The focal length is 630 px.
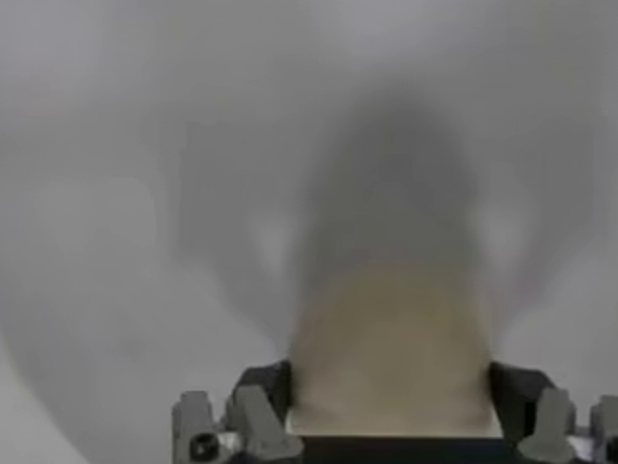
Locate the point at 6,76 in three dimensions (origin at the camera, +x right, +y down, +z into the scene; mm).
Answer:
(-108, -56, 235)

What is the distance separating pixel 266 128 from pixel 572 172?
0.124m

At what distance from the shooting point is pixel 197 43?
248 millimetres

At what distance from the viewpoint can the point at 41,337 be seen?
0.247 meters

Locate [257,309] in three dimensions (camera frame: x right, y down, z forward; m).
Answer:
(-0.020, 0.030, 0.253)

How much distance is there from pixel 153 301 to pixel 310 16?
0.418 ft

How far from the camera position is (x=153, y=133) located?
9.82 inches

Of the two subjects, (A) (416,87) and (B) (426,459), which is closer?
(B) (426,459)

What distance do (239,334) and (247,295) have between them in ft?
0.051

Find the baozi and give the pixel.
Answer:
[389,353]

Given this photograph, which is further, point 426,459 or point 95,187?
point 95,187

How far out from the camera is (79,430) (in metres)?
0.250

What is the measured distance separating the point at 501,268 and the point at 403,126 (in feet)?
0.229

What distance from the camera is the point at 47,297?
246 millimetres

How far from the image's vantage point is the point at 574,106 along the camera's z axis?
9.65 inches

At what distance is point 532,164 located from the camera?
0.247 metres

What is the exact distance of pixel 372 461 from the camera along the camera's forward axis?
15.7cm
